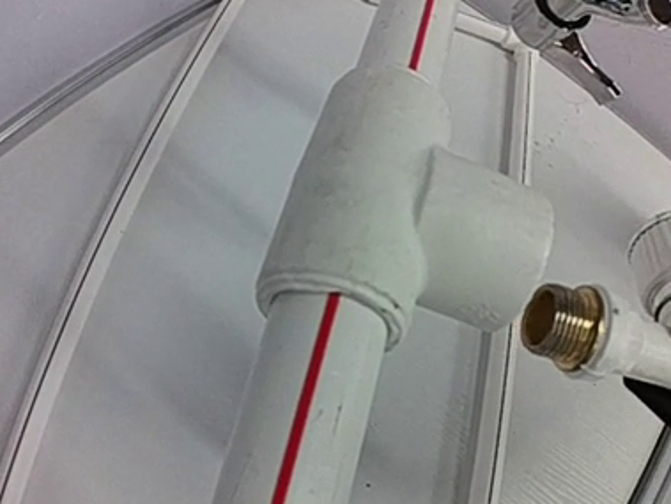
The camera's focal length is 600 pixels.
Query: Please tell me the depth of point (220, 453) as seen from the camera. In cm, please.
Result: Around 47.2 centimetres
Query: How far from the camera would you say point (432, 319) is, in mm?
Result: Around 568 millimetres
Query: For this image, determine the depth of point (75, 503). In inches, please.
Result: Around 16.8 inches
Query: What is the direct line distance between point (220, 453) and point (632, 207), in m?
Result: Around 0.561 metres
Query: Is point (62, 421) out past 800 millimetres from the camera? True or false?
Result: False
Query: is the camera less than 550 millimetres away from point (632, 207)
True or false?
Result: False
